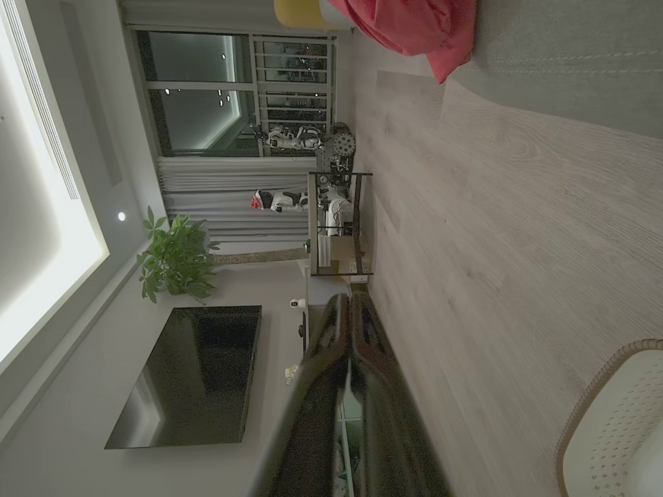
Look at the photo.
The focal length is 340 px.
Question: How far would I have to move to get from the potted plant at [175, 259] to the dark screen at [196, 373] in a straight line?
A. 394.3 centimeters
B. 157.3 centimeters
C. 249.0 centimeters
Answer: B. 157.3 centimeters

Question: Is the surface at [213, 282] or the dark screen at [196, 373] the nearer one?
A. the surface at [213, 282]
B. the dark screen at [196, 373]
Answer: B. the dark screen at [196, 373]

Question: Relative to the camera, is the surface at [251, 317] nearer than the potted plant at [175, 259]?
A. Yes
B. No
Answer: A. Yes

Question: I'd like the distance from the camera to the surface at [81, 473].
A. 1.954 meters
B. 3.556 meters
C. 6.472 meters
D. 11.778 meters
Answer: A. 1.954 meters

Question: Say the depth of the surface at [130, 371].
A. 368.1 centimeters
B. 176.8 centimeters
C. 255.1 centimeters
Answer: C. 255.1 centimeters

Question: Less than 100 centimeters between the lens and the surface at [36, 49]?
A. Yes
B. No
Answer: B. No

